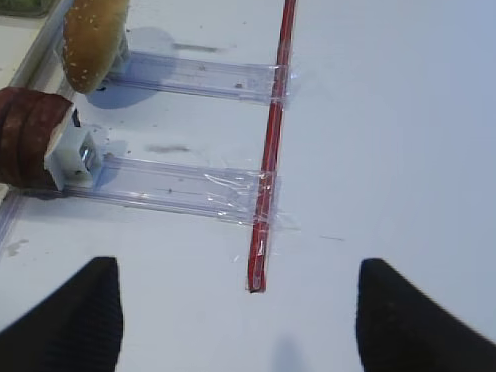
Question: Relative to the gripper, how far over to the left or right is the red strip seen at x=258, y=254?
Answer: Seen from the wrist camera, the red strip seen at x=258, y=254 is offset from the fingertips by 1.3 centimeters right.

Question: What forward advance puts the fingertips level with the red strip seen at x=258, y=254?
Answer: Along the gripper's pointing direction, the red strip seen at x=258, y=254 lies ahead of the fingertips by 16.8 centimeters.

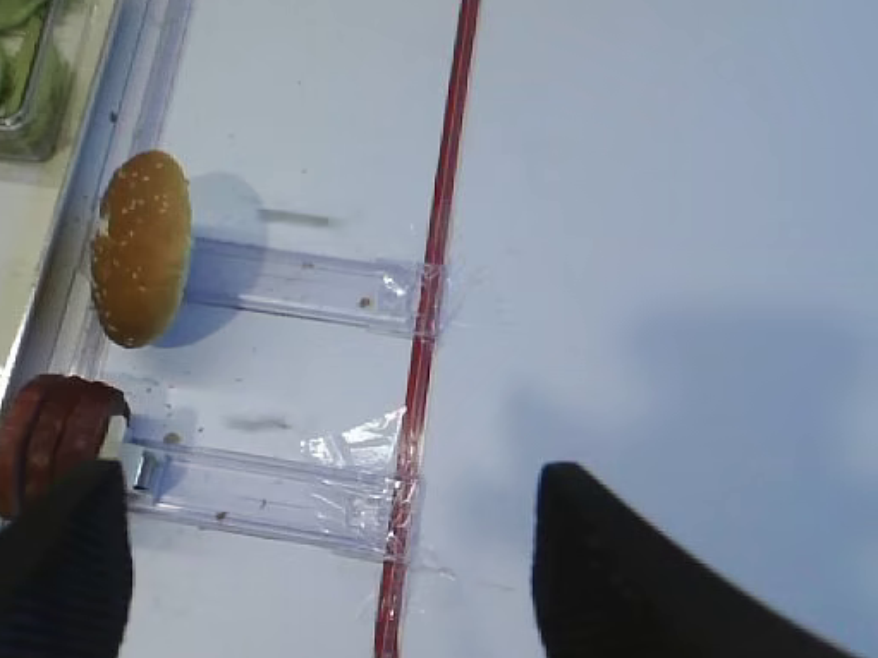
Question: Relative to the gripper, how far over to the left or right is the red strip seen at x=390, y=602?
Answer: Seen from the wrist camera, the red strip seen at x=390, y=602 is offset from the fingertips by 2.8 centimeters right.

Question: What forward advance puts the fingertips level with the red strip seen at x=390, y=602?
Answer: Along the gripper's pointing direction, the red strip seen at x=390, y=602 lies ahead of the fingertips by 20.6 centimeters.

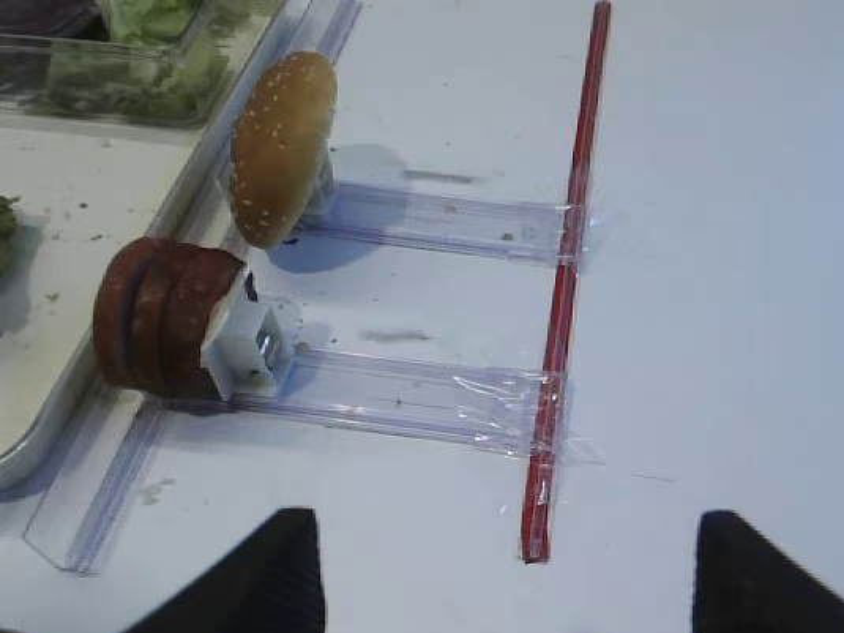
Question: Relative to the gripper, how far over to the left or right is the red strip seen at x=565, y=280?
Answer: Seen from the wrist camera, the red strip seen at x=565, y=280 is offset from the fingertips by 3.0 centimeters right.

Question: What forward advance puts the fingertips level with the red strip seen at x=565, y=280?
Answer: Along the gripper's pointing direction, the red strip seen at x=565, y=280 lies ahead of the fingertips by 26.9 centimeters.

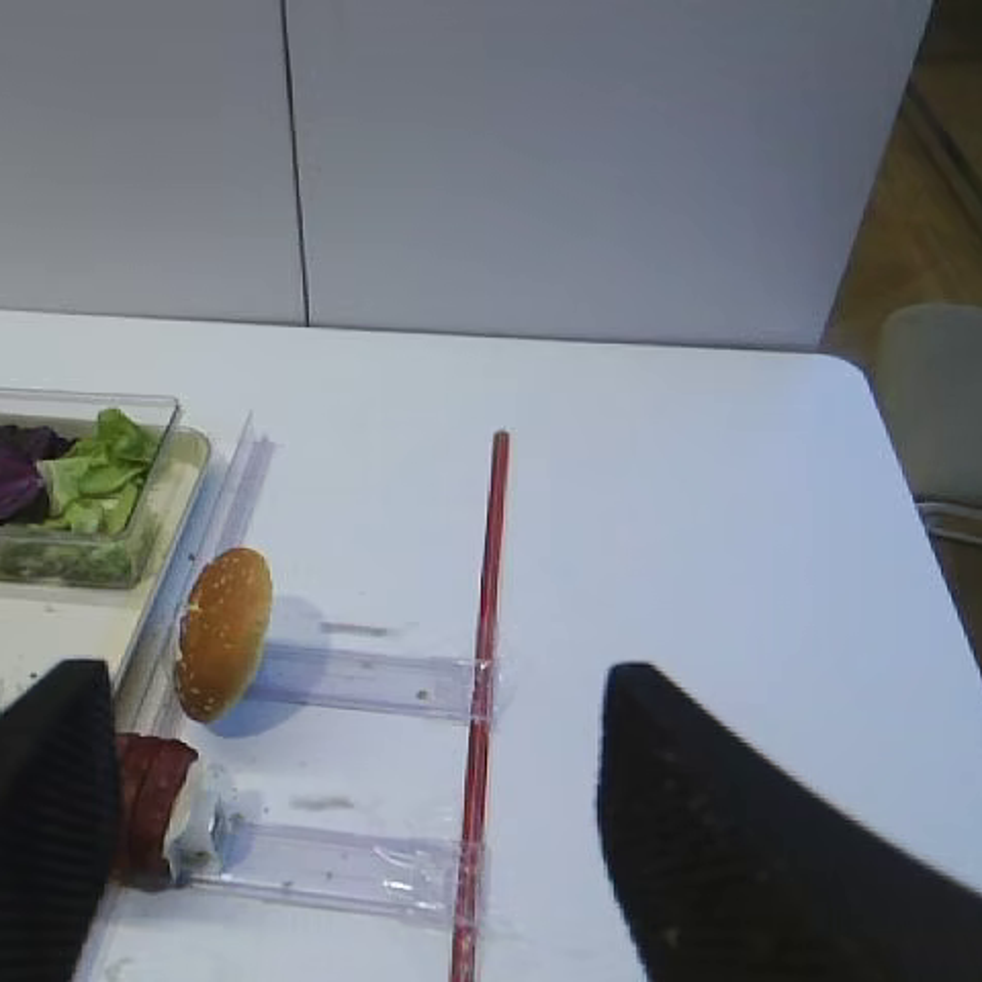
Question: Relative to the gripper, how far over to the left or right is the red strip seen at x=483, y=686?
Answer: Seen from the wrist camera, the red strip seen at x=483, y=686 is offset from the fingertips by 7.1 centimeters right.

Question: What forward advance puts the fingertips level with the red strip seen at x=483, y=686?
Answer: Along the gripper's pointing direction, the red strip seen at x=483, y=686 lies ahead of the fingertips by 36.9 centimeters.

